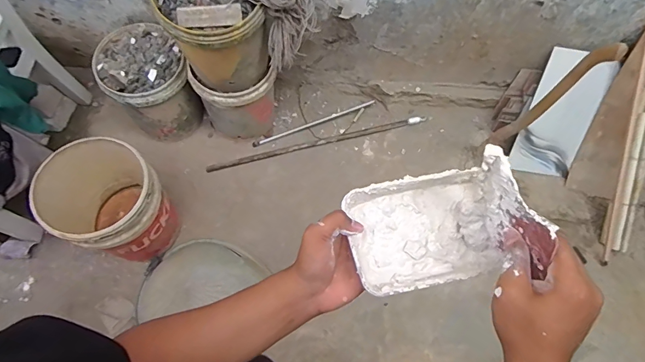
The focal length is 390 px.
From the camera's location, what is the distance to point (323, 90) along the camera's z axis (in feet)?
6.067

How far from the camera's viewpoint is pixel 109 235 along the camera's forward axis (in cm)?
113.0

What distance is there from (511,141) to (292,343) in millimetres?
1234

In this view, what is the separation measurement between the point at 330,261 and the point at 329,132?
4.642 feet

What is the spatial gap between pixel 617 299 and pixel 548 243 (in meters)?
1.675

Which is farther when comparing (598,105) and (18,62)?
(598,105)

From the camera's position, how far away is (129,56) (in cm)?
144.0

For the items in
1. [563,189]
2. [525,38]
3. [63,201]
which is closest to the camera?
[63,201]

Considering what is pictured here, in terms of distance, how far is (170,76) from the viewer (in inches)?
56.17

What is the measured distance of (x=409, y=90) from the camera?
5.805 feet

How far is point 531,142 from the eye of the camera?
166.7 centimetres

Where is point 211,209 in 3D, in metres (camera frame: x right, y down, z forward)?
(-0.462, 0.119, 1.631)

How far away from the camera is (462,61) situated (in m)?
1.619

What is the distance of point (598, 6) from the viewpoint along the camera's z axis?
1.322 meters

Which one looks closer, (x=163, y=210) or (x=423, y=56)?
(x=163, y=210)

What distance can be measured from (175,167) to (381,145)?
0.905 metres

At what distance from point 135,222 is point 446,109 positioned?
139.0 centimetres

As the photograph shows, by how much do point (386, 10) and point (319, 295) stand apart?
126.8cm

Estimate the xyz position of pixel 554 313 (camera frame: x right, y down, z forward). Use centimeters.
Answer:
(18.5, 10.6, 30.8)

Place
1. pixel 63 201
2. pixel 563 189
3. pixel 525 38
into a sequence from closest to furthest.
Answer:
1. pixel 63 201
2. pixel 525 38
3. pixel 563 189

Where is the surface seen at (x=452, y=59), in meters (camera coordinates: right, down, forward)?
(0.542, -0.502, 1.614)

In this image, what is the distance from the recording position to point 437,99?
1.794 m

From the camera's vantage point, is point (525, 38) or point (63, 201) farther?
point (525, 38)
